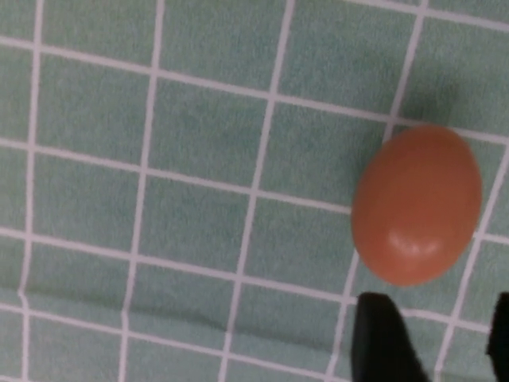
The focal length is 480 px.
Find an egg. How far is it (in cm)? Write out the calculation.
Location: (416, 207)
Opposite edges: (385, 280), (449, 130)
Size in the image = √((449 - 385)² + (280 - 130)²) = 163 px
Real size ≈ 5.6 cm
Depth = focal length × real size / size in the image = 480 × 5.6 / 163 = 16.5 cm
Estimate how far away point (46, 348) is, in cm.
23.3
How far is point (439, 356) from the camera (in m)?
0.219
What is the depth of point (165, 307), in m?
0.222
